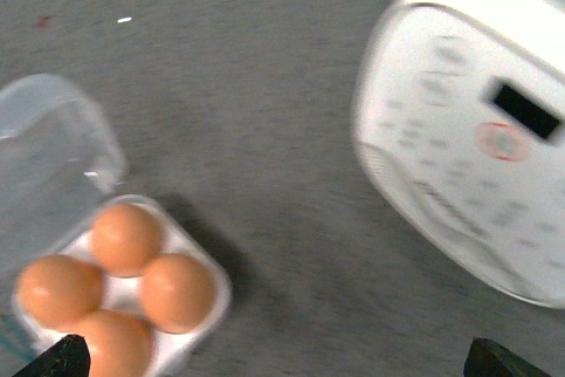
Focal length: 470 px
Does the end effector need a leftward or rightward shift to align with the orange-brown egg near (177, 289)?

left

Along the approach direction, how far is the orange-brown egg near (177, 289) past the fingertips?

0.115 m

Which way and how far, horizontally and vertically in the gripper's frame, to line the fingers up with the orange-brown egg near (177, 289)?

left 0.035 m, down 0.066 m

